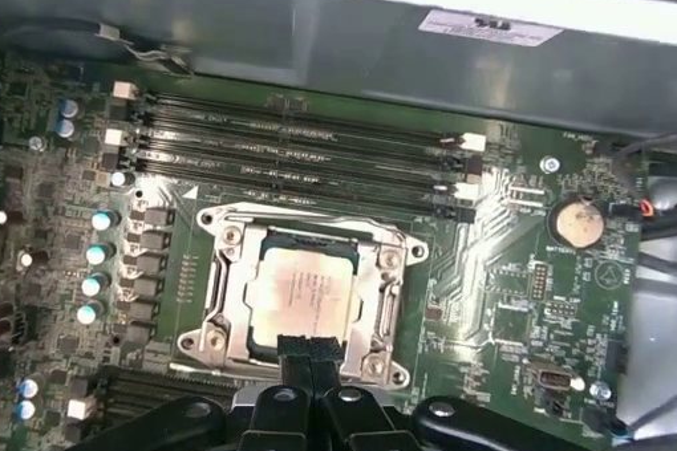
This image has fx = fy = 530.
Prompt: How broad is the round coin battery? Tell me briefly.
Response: 0.9 in

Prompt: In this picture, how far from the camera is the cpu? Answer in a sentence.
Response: It's 8.9 in away.

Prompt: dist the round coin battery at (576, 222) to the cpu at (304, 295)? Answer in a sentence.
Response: It comes to 4.8 in.

